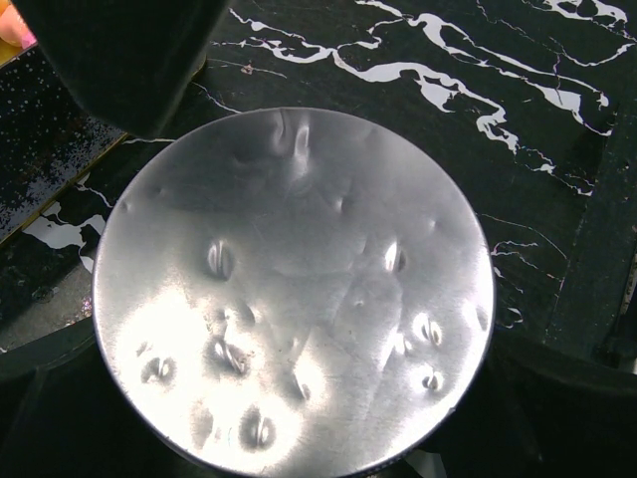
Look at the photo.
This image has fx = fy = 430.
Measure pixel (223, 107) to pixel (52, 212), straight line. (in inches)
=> 3.3 inches
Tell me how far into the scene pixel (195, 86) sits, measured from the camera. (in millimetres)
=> 198 millimetres
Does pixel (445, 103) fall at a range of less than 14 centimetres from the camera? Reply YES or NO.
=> NO
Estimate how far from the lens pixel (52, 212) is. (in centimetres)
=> 16.3 centimetres
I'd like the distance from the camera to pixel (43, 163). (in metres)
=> 0.151 metres
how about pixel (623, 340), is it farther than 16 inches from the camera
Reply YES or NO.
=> NO
